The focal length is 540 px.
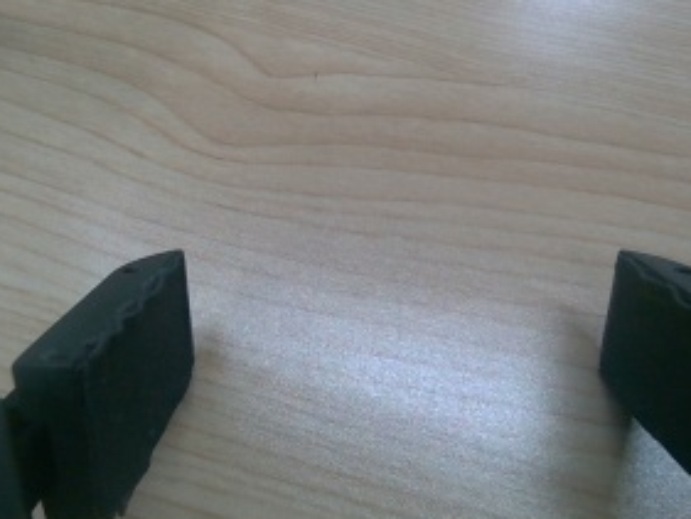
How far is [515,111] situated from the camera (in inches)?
5.30

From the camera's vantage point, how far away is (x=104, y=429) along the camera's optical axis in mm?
64

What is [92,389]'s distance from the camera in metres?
0.06

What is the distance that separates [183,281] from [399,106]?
0.250 ft

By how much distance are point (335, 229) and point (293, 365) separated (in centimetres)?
3.2

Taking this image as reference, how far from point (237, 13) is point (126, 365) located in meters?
0.12

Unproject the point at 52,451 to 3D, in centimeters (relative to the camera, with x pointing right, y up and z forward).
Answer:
(-3.4, -2.2, 6.3)

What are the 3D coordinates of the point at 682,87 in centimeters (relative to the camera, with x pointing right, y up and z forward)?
(8.8, 4.5, 13.7)

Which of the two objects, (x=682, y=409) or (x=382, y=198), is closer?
(x=682, y=409)

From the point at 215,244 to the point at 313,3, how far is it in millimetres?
82

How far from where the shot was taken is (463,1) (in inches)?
6.03

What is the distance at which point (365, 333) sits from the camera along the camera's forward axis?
0.358ft

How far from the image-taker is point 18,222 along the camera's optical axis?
0.12 metres

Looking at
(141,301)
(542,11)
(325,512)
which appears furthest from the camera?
(542,11)

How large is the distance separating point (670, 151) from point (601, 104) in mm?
20

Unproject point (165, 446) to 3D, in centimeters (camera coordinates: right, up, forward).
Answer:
(-3.3, -3.4, 9.9)

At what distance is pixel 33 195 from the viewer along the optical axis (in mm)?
124

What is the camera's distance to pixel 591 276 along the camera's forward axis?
0.375 feet

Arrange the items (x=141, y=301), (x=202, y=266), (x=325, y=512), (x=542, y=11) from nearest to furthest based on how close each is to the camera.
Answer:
(x=141, y=301) < (x=325, y=512) < (x=202, y=266) < (x=542, y=11)

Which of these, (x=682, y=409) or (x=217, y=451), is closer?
(x=682, y=409)

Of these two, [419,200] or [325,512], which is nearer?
[325,512]

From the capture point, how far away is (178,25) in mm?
150

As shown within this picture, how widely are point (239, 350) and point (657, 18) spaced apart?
0.480 ft
